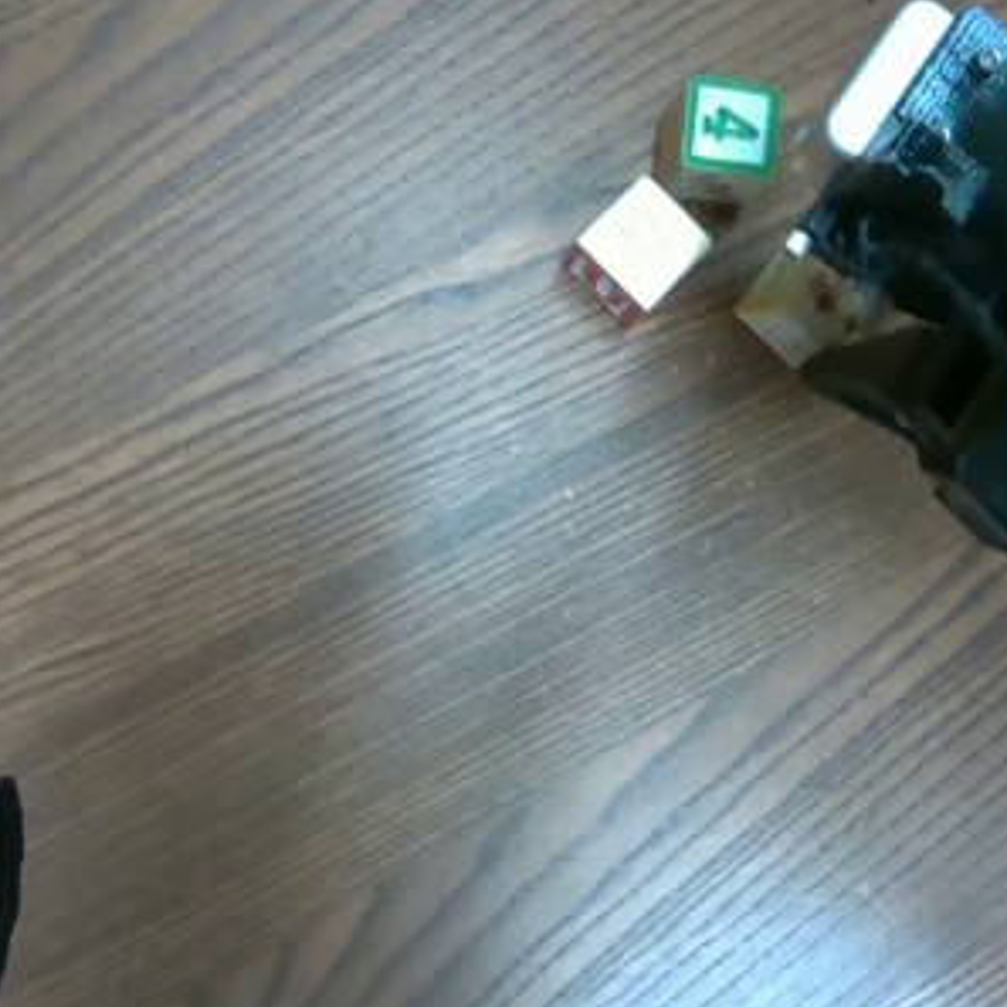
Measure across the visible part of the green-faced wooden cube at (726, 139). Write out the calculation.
Real size: about 3.6 cm
Edge pixels: (663, 133), (781, 146)
Size in pixels = sqrt((781 - 663)^2 + (146 - 133)^2) = 119 px
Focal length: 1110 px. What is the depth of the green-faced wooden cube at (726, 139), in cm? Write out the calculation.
Depth = focal length * real size / size in pixels = 1110 * 3.6 / 119 = 33.6 cm
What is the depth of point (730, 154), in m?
0.335
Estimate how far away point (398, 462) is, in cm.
34.8
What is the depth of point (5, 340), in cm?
33.4
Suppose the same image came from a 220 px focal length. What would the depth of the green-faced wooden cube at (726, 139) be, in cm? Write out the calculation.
Depth = focal length * real size / size in pixels = 220 * 3.6 / 119 = 6.7 cm
